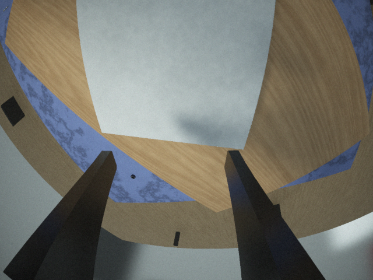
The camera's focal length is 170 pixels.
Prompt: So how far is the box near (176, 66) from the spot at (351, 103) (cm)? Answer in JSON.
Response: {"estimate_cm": 26.8}

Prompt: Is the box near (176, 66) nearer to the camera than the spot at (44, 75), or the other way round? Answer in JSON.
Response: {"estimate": "box near (176, 66)"}

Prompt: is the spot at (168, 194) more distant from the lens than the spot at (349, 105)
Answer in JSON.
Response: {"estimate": true}

